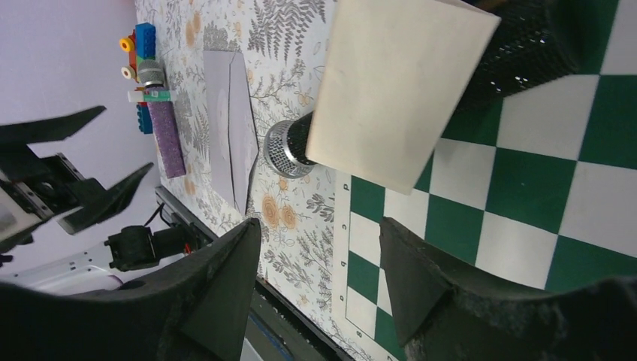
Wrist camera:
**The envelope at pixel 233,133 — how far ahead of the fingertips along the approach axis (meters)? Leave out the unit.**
0.257

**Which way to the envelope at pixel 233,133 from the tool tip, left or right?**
left

